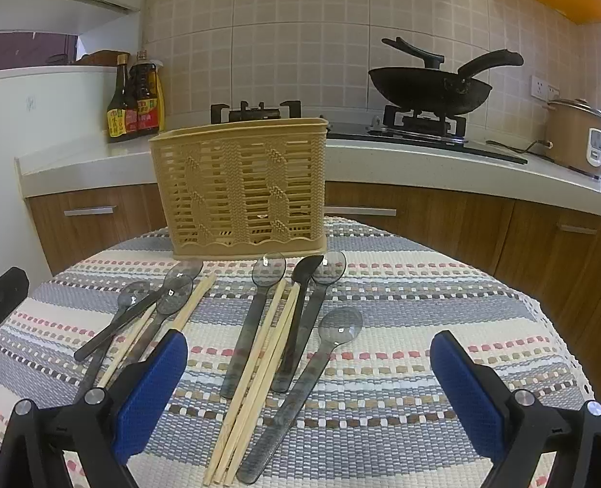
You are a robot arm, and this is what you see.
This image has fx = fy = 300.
How far does the striped woven cloth @ (x=408, y=326) lie from the point of view of this shot? I need it in millimetres.
about 231mm
Compute the norm of the vector from the striped woven cloth @ (x=408, y=326) to the tan slotted utensil basket @ (x=242, y=188). I need it in millimetres.
about 206mm
Not the pixel distance, the real one: how far is the spot at (x=199, y=473) from the spot at (x=158, y=160)? I need it in millimetres.
about 284mm
What is the depth value of the spot at (x=199, y=473)? I need it in millimetres.
about 126mm
Which sits in front relative to the camera, the spot at (x=355, y=52) or the tan slotted utensil basket @ (x=242, y=188)?
the tan slotted utensil basket @ (x=242, y=188)
